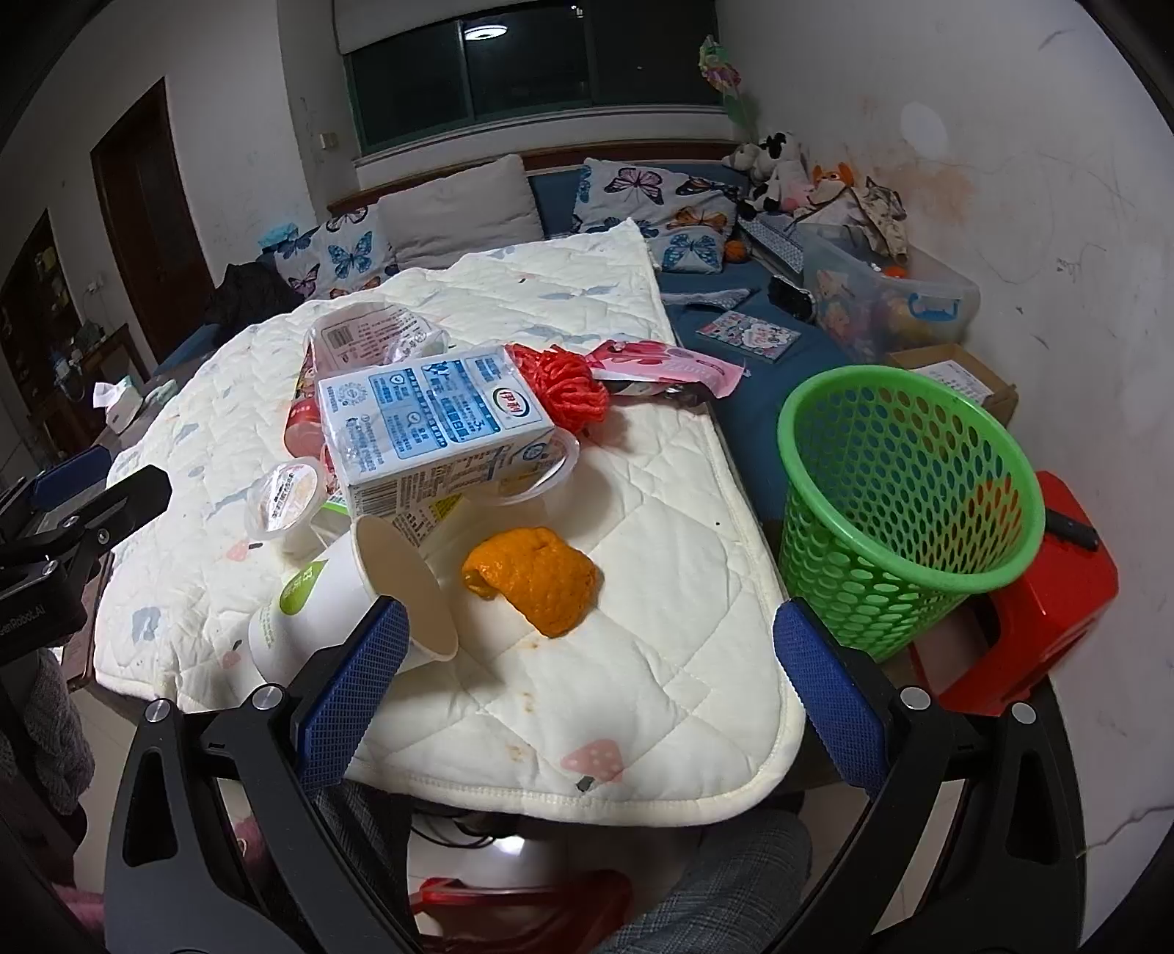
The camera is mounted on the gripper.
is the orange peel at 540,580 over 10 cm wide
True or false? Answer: False
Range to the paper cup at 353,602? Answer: About 14.5 cm.
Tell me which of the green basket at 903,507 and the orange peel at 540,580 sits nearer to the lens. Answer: The orange peel is closer to the camera.
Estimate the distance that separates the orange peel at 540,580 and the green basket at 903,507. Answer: That's roughly 47.3 cm.
